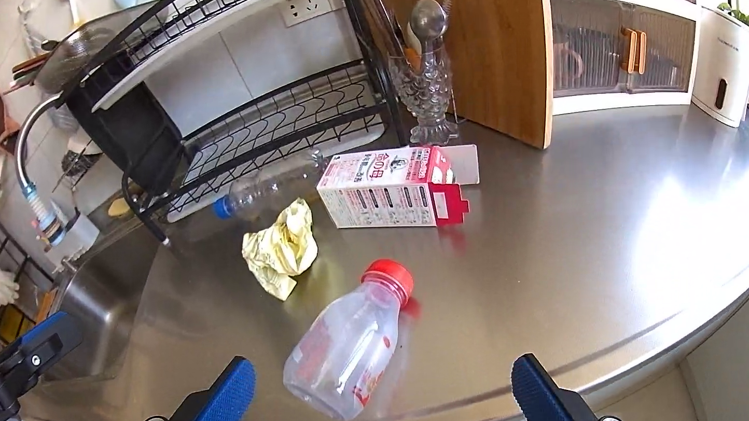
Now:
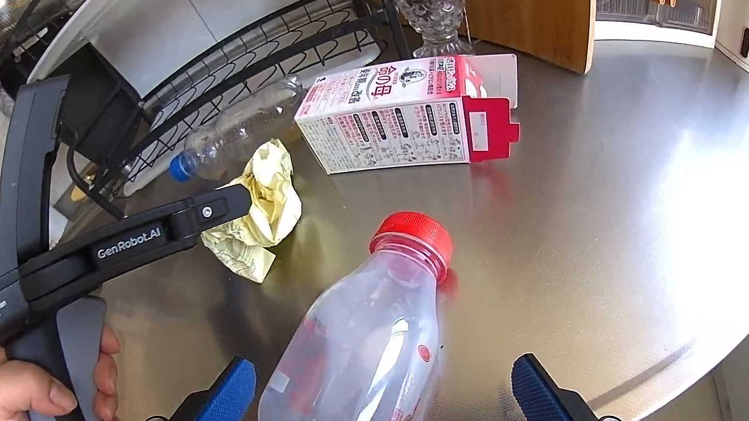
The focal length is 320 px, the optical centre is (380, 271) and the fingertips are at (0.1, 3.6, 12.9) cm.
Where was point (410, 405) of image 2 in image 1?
[376, 373]
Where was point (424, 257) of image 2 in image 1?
[393, 288]
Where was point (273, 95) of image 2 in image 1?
[300, 162]
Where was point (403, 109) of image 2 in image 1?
[389, 189]
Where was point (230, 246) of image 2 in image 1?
[265, 272]
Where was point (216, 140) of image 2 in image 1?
[254, 190]
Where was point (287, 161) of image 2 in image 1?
[308, 216]
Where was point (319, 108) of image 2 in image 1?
[334, 182]
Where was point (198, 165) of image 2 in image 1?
[238, 208]
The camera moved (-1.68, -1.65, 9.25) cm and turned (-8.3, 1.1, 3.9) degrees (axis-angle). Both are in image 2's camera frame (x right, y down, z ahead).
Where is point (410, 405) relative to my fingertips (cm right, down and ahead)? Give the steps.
Same point in image 1: (376, 373)
Lens distortion: small
With the camera's turn undone = (376, 373) rotated by (8.3, -1.1, -3.9) degrees = (375, 324)
Shift in y = 324 − 405 = -81 px
Pixels from centre = 324 − 271 = 53 px
Depth = (focal length × move down − pixels from centre × move ahead) ÷ shift = (320 × (-1.65) − 53 × 9.25) ÷ (-81) = (-528 − 490.25) ÷ (-81) = -1018.25 ÷ (-81) = 12.6 cm
Right of the camera ≈ 1.3 cm
Down from the camera ≈ 5.6 cm
From the fingertips = (right, down, depth) − fingertips = (1.3, 5.6, 12.6) − (0.1, 3.6, 12.9) = (1.2, 2.0, -0.3) cm
Would the fingertips close on that exact spot? no
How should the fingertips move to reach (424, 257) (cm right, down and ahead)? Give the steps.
Same point in image 1: (393, 288)
Lens distortion: small
With the camera's turn undone = (393, 288) rotated by (8.3, -1.1, -3.9) degrees = (386, 241)
Shift in x = 386 − 424 = -38 px
Pixels from centre = 386 − 380 = 6 px
Depth = (focal length × move right − pixels from centre × move ahead) ÷ shift = (320 × (-1.68) − 6 × 9.25) ÷ (-38) = (-537.6 − 55.5) ÷ (-38) = -593.1 ÷ (-38) = 15.6 cm
Right of the camera = (x − centre x) × depth ÷ focal length = (424 − 380) × 15.6 ÷ 320 = 2.1 cm
Down from the camera = (y − centre y) × depth ÷ focal length = (257 − 271) × 15.6 ÷ 320 = -0.7 cm
From the fingertips = (right, down, depth) − fingertips = (2.1, -0.7, 15.6) − (0.1, 3.6, 12.9) = (2.0, -4.3, 2.7) cm
Would the fingertips close on that exact spot? no
